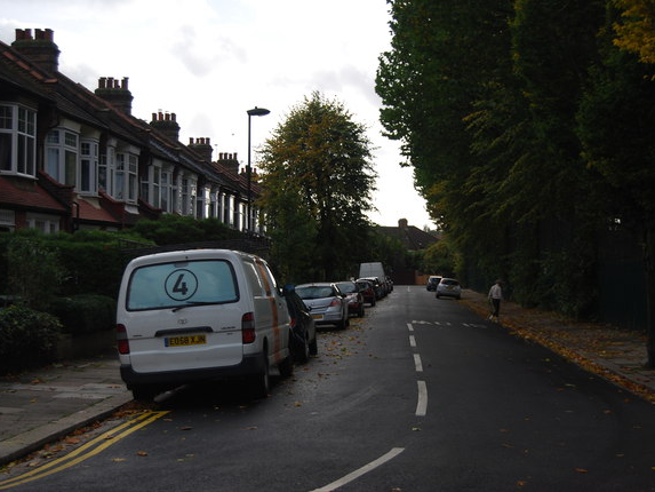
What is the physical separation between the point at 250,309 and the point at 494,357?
305 inches

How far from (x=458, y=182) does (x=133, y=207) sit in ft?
46.4

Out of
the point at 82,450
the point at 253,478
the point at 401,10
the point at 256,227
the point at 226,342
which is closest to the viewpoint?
the point at 253,478

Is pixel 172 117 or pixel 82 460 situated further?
pixel 172 117

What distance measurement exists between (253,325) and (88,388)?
3.38 m

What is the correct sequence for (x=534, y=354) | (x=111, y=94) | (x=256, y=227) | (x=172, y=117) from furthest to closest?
1. (x=256, y=227)
2. (x=172, y=117)
3. (x=111, y=94)
4. (x=534, y=354)

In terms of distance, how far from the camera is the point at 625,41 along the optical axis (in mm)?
10308

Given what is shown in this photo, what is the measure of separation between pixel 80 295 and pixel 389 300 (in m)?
37.6

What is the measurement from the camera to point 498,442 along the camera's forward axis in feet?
25.7

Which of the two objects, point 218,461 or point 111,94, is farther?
point 111,94

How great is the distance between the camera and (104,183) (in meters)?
31.5

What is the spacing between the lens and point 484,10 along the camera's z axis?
1915 centimetres

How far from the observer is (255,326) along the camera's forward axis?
412 inches

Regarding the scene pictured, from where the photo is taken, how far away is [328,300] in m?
24.6

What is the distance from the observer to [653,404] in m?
10.7

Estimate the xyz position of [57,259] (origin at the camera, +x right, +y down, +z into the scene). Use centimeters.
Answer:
(-588, 29, 1692)

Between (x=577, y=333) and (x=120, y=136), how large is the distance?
1957 cm

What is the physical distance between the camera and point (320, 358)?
1661cm

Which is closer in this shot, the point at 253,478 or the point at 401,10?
the point at 253,478

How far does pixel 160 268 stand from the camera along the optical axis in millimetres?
10582

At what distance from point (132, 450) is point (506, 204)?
65.8 feet

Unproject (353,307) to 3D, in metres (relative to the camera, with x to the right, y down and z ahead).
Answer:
(1.08, 2.51, 31.82)

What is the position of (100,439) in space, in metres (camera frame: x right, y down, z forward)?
(-2.49, 2.12, 8.51)
